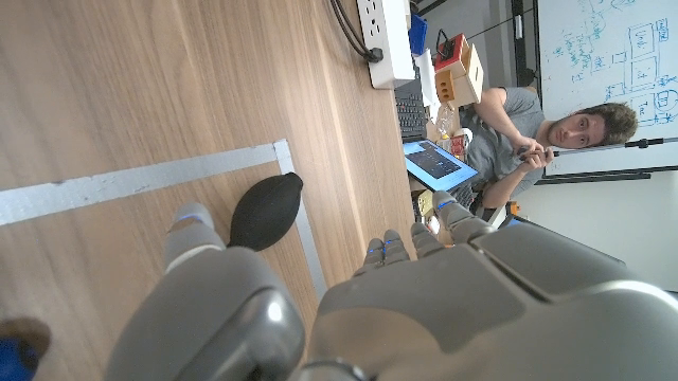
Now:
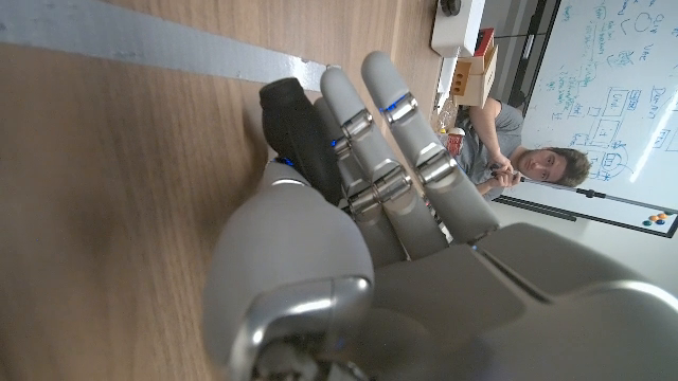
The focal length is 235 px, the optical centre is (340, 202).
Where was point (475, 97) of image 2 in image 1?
[468, 96]
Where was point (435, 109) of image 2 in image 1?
[429, 120]
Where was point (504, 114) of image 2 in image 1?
[513, 98]
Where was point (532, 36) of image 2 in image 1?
[518, 16]
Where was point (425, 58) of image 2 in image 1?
[371, 97]
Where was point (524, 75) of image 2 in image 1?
[526, 53]
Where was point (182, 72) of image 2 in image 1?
[172, 186]
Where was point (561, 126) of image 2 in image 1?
[588, 85]
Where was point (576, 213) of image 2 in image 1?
[645, 168]
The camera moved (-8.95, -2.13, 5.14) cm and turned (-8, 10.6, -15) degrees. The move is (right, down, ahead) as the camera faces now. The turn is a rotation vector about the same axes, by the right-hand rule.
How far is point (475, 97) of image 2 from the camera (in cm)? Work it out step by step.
Same point in image 1: (468, 96)
Lens distortion: small, but non-square pixels can throw off triangulation
Estimated depth ≈ 89.6 cm
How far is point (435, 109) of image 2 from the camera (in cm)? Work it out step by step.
Same point in image 1: (429, 120)
Lens distortion: small, but non-square pixels can throw off triangulation
Estimated depth ≈ 80.4 cm
